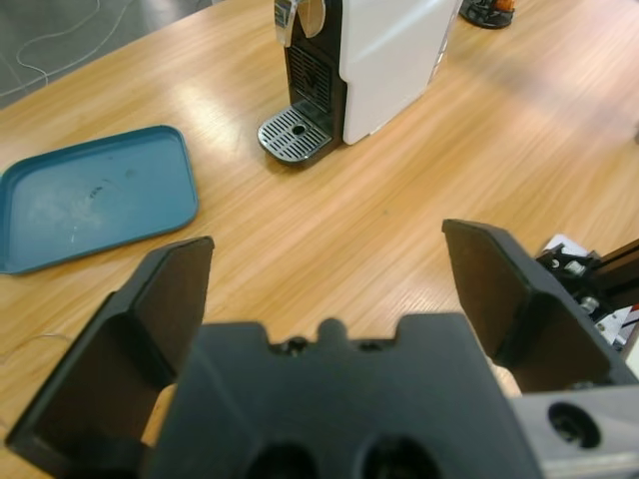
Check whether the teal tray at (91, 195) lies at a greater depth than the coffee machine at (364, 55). Yes.
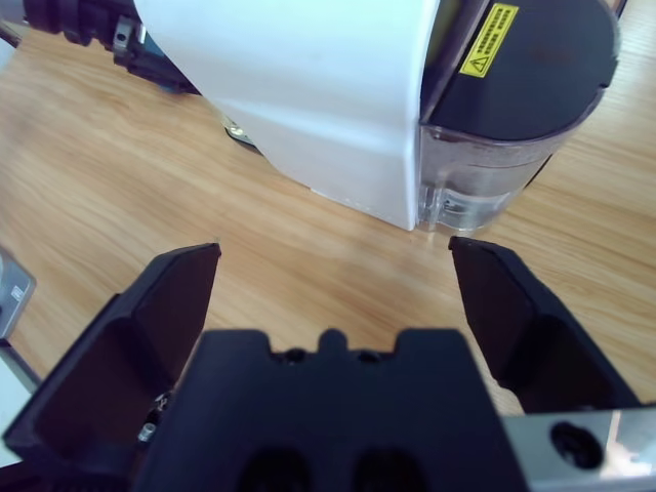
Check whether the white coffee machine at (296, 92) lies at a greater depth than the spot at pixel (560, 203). No.
